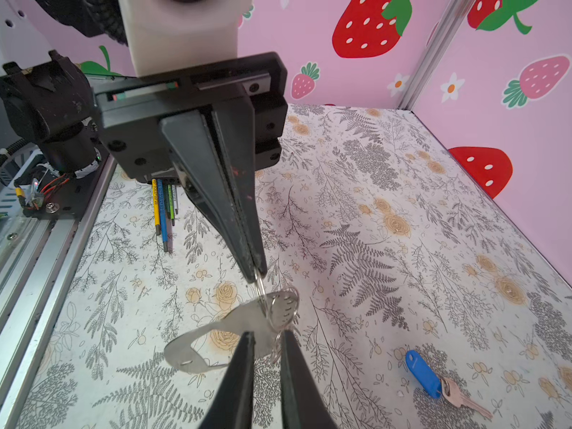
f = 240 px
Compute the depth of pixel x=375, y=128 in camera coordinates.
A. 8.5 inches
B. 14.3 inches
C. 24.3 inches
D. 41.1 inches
C
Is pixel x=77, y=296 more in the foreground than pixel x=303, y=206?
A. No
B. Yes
B
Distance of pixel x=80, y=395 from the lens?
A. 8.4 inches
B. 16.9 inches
A
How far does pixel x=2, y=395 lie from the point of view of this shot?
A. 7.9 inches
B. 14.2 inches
A
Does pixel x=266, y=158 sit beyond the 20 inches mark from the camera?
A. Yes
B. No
B
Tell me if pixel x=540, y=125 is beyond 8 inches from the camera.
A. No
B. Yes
B
